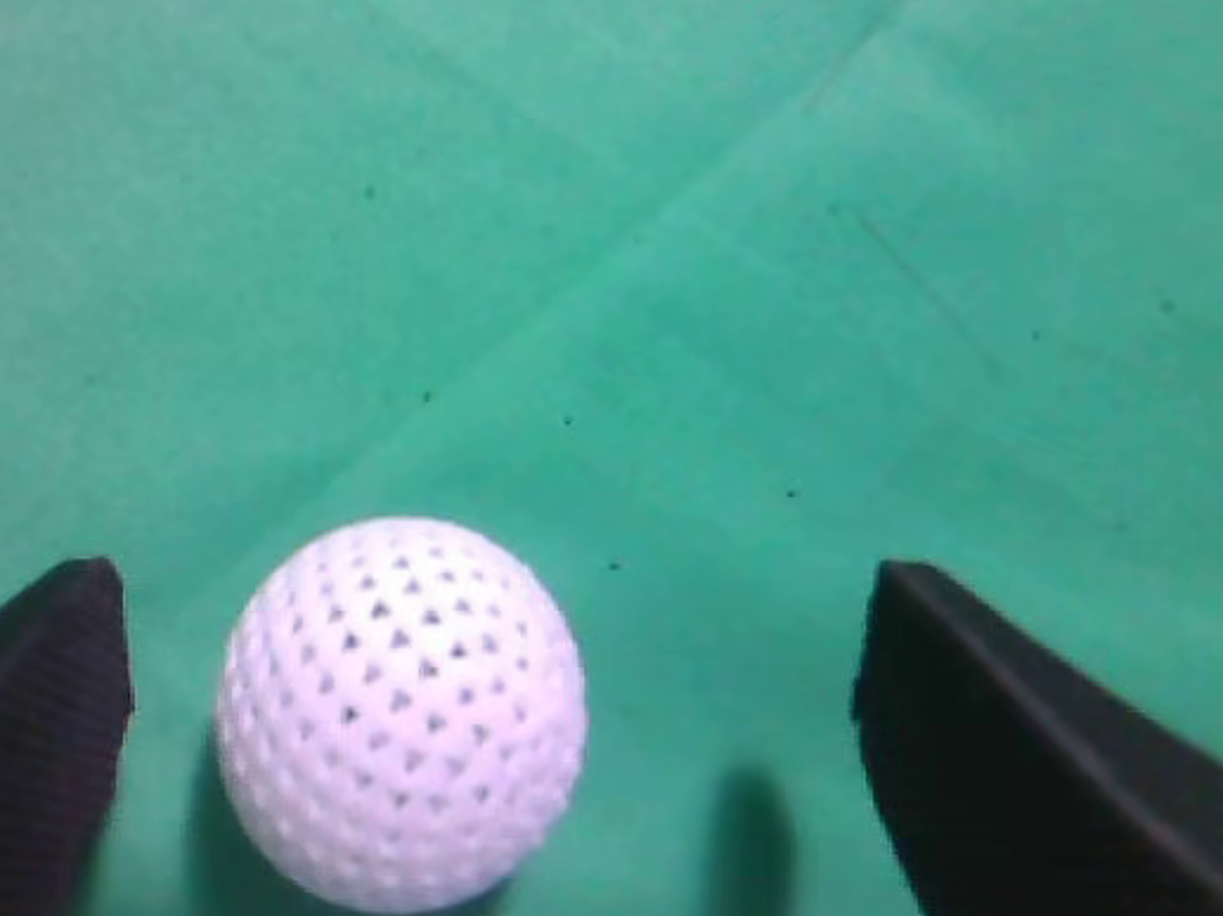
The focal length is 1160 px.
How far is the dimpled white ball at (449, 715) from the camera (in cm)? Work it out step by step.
Actual span ≈ 3.8 cm
Edges: (218, 715), (585, 715)
Apparent span = 585 - 218 = 367 px
Depth = focal length · actual span / apparent span = 1160 · 3.8 / 367 = 12.0 cm
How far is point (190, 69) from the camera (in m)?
0.162
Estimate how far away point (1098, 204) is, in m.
0.174
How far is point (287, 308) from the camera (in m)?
0.159
